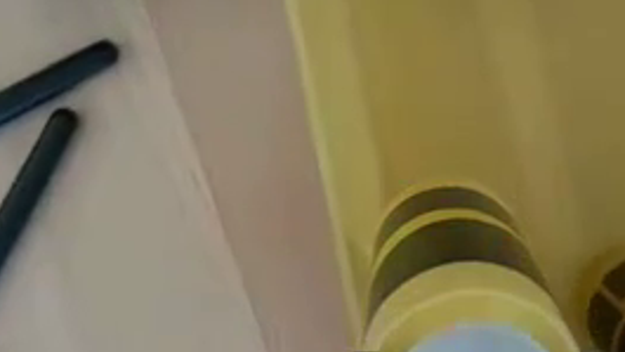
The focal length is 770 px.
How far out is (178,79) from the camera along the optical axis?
207 mm

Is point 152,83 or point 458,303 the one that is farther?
point 152,83

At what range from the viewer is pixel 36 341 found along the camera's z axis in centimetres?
21.8

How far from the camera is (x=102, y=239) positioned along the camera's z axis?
214mm

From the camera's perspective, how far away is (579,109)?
0.198m

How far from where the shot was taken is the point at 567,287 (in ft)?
0.666

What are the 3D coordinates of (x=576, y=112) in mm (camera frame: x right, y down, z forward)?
(70, -17, 198)

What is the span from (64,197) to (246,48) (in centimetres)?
6.2

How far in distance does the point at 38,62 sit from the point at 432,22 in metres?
0.101

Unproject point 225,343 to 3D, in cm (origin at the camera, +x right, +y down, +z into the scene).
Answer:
(-2.4, 4.7, 21.4)

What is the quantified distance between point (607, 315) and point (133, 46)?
0.450 feet

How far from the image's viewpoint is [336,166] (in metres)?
0.206

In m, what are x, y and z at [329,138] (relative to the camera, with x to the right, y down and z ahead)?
(0.005, -0.010, 0.205)

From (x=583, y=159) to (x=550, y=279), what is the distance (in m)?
0.034

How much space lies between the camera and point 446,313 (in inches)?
4.21

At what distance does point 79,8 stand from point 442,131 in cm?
9.7

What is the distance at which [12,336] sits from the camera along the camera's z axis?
219 millimetres

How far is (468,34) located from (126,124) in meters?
0.092

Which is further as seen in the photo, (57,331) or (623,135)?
(57,331)

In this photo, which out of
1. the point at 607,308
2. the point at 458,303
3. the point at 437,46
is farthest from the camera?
the point at 437,46

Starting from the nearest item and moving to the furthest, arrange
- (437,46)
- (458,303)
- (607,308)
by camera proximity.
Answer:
(458,303) → (607,308) → (437,46)

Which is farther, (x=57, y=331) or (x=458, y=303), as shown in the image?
(x=57, y=331)

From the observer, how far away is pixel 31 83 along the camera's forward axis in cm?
20.7
